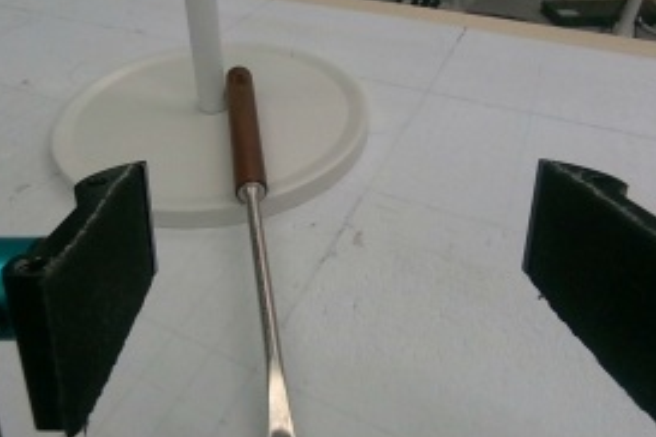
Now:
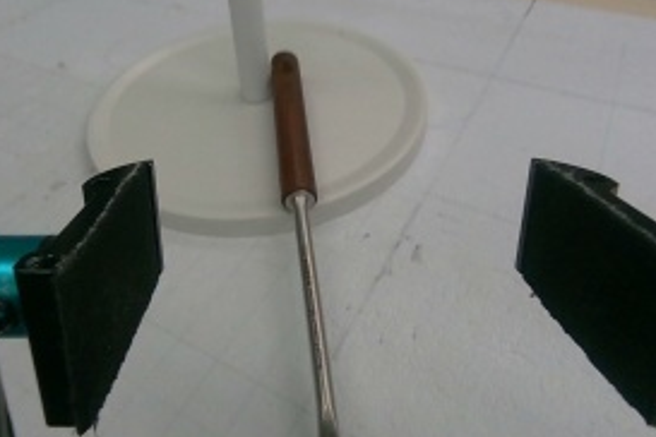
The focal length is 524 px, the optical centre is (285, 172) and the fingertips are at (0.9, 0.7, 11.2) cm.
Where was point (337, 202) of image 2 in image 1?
[286, 196]
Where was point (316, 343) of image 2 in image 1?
[266, 314]
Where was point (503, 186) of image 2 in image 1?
[436, 181]
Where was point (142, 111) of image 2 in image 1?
[106, 121]
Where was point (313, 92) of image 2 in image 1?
[265, 103]
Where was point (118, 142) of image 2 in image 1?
[83, 148]
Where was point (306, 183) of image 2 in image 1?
[257, 177]
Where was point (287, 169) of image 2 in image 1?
[240, 165]
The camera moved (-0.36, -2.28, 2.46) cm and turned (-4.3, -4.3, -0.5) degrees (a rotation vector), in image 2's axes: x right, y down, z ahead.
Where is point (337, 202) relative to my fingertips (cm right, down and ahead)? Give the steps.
Match in image 1: (286, 196)
Lens distortion: small
Without the rotation = (286, 196) rotated by (4.3, 4.3, 0.5) degrees = (325, 157)
Disparity in y = 157 - 202 = -45 px
Pixels from centre = 157 - 172 = -15 px
Depth = (focal length × move down - pixels from centre × move ahead) / disparity = (524 × (-2.28) - (-15) × 2.46) / (-45) = (-1194.72 - (-36.9)) / (-45) = -1157.82 / (-45) = 25.7 cm
Right of the camera = (x - centre x) × depth / focal length = (337 - 285) × 25.7 / 524 = 2.6 cm
Down from the camera = (y - centre y) × depth / focal length = (202 - 172) × 25.7 / 524 = 1.5 cm
Offset = (right, down, depth) - fingertips = (2.6, 1.5, 25.7) - (0.9, 0.7, 11.2) = (1.7, 0.8, 14.5) cm
Between the fingers? no
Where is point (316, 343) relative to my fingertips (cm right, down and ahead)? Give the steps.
Match in image 1: (266, 314)
Lens distortion: small
Without the rotation = (266, 314) rotated by (4.3, 4.3, 0.5) degrees = (304, 273)
Disparity in y = 273 - 343 = -70 px
Pixels from centre = 273 - 172 = 101 px
Depth = (focal length × move down - pixels from centre × move ahead) / disparity = (524 × (-2.28) - 101 × 2.46) / (-70) = (-1194.72 - 248.46) / (-70) = -1443.18 / (-70) = 20.6 cm
Right of the camera = (x - centre x) × depth / focal length = (316 - 285) × 20.6 / 524 = 1.2 cm
Down from the camera = (y - centre y) × depth / focal length = (343 - 172) × 20.6 / 524 = 6.7 cm
Offset = (right, down, depth) - fingertips = (1.2, 6.7, 20.6) - (0.9, 0.7, 11.2) = (0.3, 6.0, 9.4) cm
Between the fingers? no
